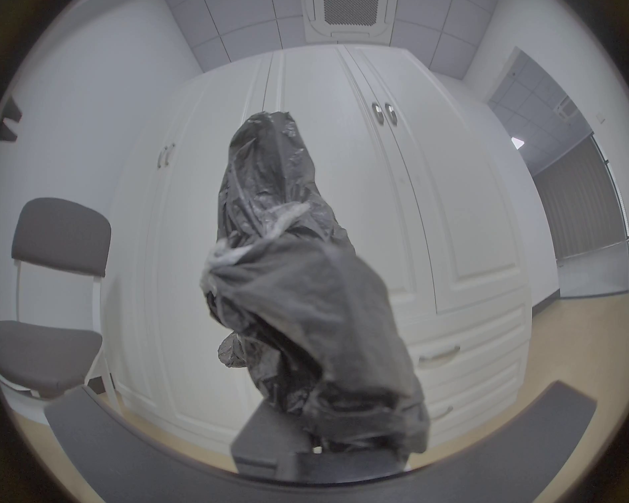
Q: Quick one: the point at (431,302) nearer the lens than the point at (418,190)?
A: Yep
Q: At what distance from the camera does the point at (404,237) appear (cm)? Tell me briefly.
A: Close to 36.6 centimeters.
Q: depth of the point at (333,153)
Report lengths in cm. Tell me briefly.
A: Close to 42.0 centimeters.
